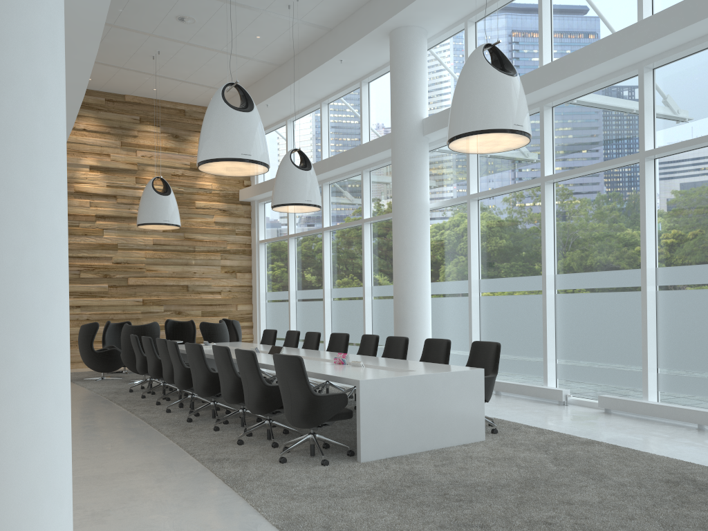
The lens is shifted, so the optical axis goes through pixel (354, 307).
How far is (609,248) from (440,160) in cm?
393

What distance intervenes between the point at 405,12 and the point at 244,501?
8.49 meters

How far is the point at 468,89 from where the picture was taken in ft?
20.4

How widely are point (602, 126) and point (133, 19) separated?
8.45 metres

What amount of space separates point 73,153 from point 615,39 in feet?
40.0

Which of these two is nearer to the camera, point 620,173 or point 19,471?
point 19,471

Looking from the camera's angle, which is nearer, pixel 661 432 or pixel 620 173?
pixel 661 432

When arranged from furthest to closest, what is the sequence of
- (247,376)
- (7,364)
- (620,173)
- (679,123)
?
1. (620,173)
2. (679,123)
3. (247,376)
4. (7,364)

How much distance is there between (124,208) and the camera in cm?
1514

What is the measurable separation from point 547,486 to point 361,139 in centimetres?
963

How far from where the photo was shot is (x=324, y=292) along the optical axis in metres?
14.1

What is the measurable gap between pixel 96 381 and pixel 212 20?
714cm

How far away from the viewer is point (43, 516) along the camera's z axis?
2.79 meters

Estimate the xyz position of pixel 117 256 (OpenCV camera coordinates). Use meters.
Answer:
(-5.81, -1.26, 15.06)

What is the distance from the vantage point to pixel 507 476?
16.1 feet

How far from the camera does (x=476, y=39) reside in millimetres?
10166

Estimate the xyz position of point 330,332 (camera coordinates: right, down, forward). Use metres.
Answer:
(-0.55, 0.56, 14.17)

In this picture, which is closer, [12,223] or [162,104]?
[12,223]

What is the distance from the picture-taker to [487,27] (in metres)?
9.95

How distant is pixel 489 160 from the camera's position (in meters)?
9.94

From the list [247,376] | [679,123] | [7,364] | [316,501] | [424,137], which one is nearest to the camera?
[7,364]

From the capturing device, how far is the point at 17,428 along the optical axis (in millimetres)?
2697

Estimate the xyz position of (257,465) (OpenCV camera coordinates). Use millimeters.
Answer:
(-841, 1374, 5344)
